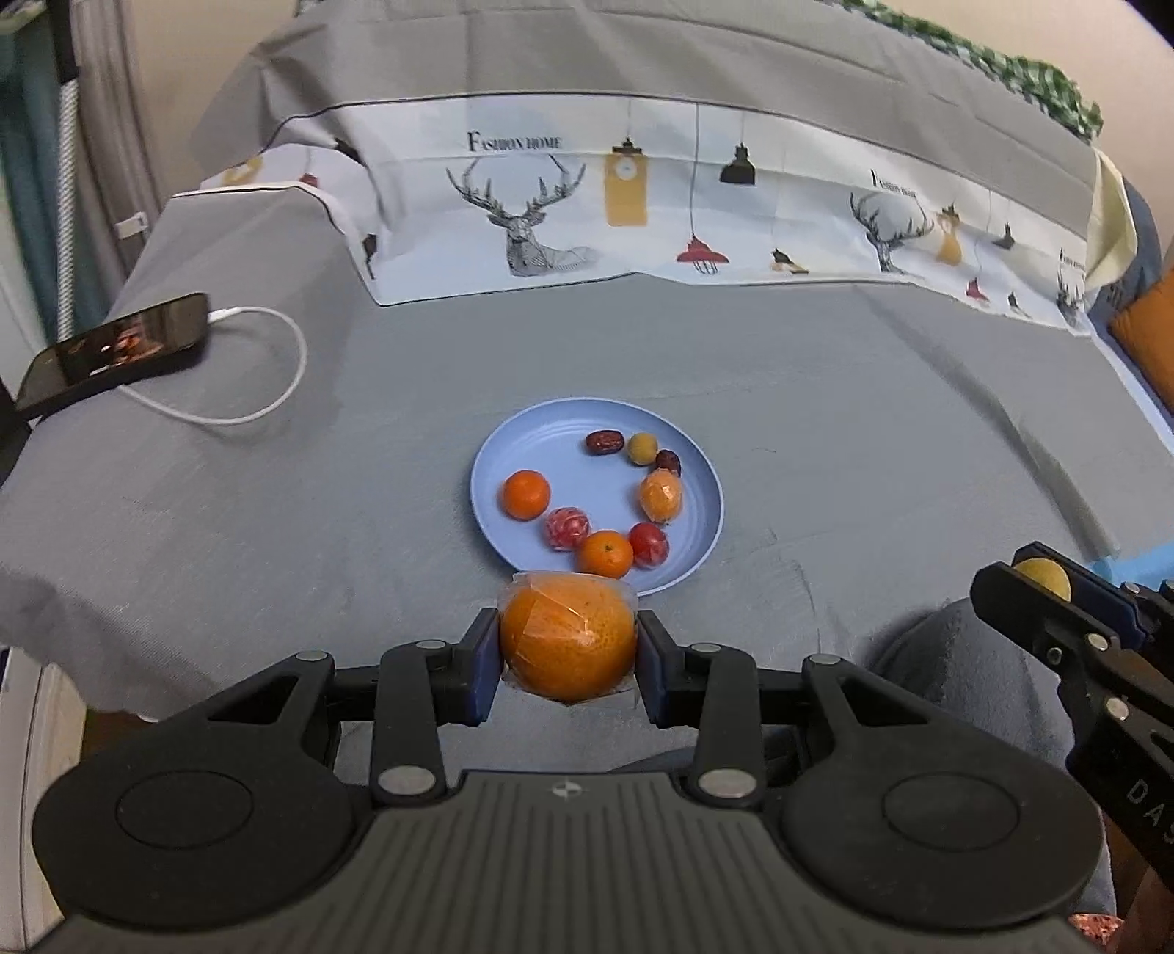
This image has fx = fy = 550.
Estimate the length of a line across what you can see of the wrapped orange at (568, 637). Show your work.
Physical size ≈ 3.2 cm
Edges: (568, 572), (568, 703)
Size in pixels = 703 - 572 = 131 px
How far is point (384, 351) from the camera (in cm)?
53.0
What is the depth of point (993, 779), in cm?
4.9
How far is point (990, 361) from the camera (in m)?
0.64
